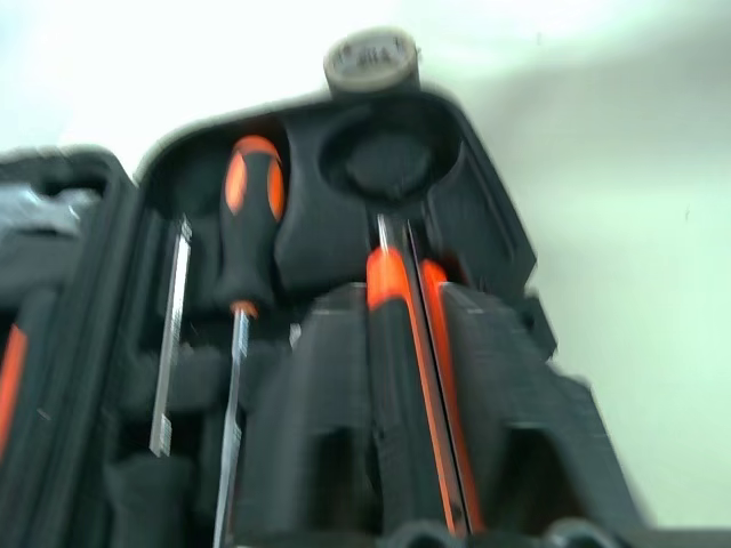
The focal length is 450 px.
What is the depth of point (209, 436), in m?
0.13
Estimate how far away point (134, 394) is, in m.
0.14
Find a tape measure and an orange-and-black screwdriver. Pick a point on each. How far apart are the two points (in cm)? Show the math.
Tape measure: pixel (377, 59), depth ≈ 23.3 cm
Orange-and-black screwdriver: pixel (252, 196), depth ≈ 17.4 cm
Difference in the image plane ≈ 9.6 cm
Depth difference = 23.3 − 17.4 = 5.9 cm
Straight-line distance = √(difference in the image plane² + depth difference²) = √(9.6² + 5.9²) = 11.3 cm
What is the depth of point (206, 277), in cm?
16.2
